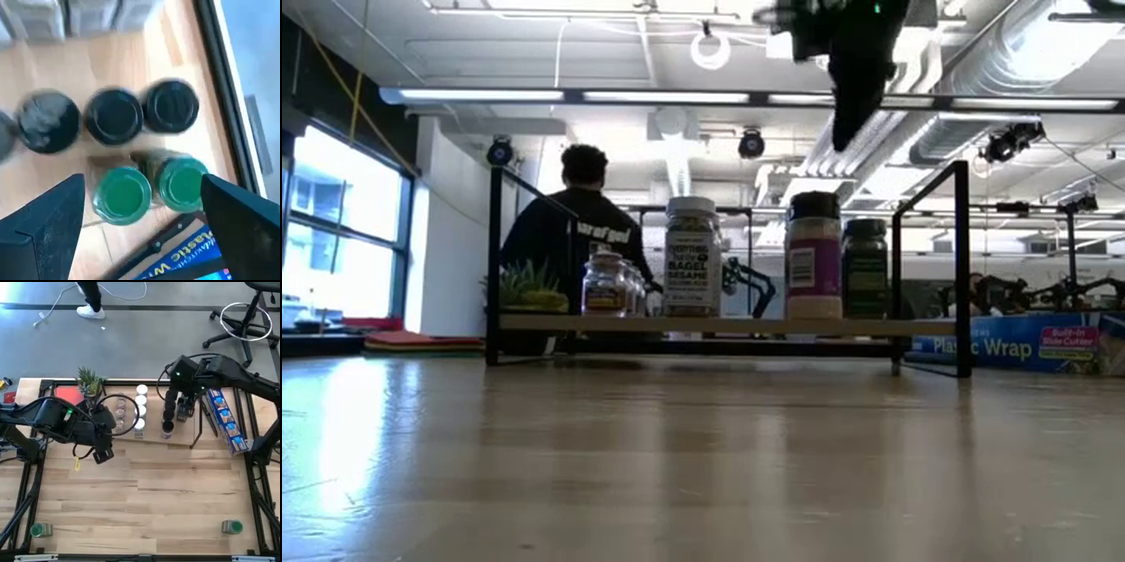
I need to point straight at the blue box at (186, 260). How much left/right, how much up/down? (Unit: mm) Digits only. Count right and down as positive.

(75, 206)

Determine the axial distance between the fingertips and the blue box at (186, 260). (Unit: mm) Digits only.

157

